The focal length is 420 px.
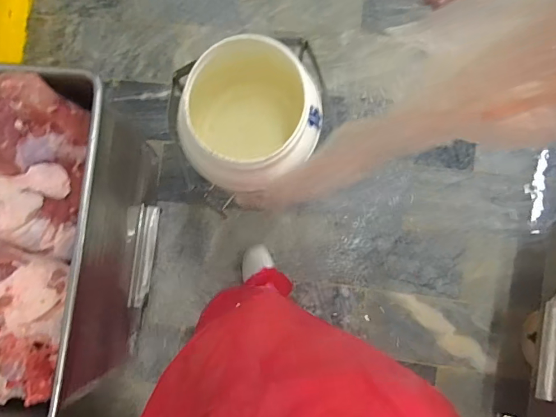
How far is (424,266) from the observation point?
138.7 centimetres

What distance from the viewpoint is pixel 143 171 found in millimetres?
1088

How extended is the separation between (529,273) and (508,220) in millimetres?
170

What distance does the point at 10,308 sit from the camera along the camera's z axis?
68.3 cm

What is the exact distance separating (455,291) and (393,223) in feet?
0.920

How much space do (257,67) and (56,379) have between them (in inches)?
32.40

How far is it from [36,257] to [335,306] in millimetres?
924

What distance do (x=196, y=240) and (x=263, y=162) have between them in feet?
2.453

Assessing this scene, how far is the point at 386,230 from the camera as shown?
1408mm

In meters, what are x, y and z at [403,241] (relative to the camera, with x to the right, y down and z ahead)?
(0.391, 0.111, 1.400)

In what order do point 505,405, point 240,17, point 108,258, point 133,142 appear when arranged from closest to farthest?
point 108,258 < point 133,142 < point 505,405 < point 240,17

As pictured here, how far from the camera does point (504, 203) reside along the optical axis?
1.423 metres

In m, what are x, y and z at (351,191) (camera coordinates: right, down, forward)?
(0.231, -0.049, 1.412)

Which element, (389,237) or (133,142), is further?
(389,237)

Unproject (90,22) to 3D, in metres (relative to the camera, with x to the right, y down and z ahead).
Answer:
(-0.674, -0.663, 1.493)

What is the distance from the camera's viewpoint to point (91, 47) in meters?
1.503

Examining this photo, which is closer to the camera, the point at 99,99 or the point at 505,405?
the point at 99,99

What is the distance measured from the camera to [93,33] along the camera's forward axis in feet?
4.915

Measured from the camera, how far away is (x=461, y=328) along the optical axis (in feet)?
4.452

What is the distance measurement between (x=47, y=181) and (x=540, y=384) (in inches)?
46.99

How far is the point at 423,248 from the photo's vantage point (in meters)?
1.394

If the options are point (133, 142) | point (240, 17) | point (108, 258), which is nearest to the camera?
point (108, 258)

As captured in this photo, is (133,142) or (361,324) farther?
(361,324)
